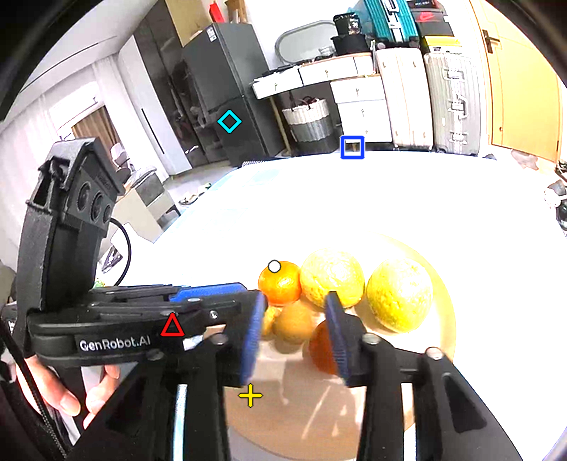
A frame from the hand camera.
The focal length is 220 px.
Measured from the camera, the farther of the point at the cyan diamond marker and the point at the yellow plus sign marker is the point at the cyan diamond marker.
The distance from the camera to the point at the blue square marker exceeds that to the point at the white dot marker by 1365 mm.
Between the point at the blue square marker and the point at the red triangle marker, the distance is 1757 mm.
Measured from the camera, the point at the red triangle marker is 76 mm away.
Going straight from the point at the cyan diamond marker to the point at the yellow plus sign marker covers 2118 mm.
